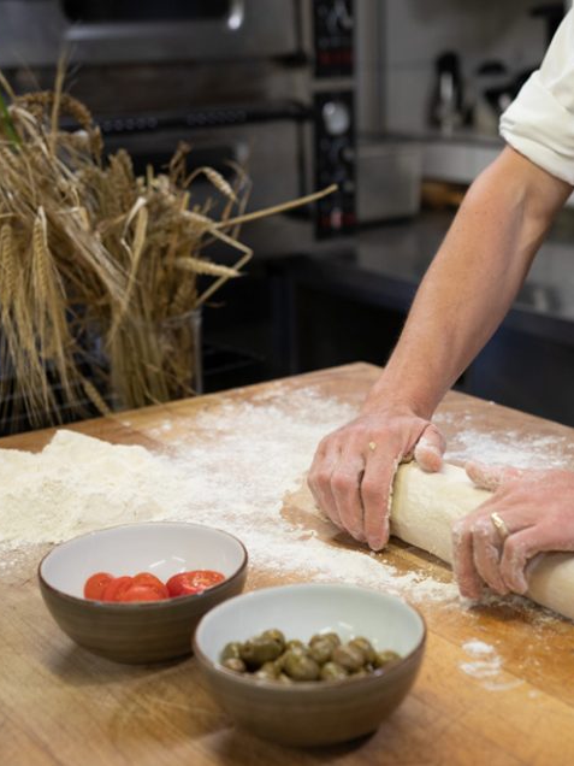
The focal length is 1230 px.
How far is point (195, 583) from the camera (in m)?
1.084
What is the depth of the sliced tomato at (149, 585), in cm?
108.5
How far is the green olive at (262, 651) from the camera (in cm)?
95.3
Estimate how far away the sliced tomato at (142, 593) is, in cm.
106.4
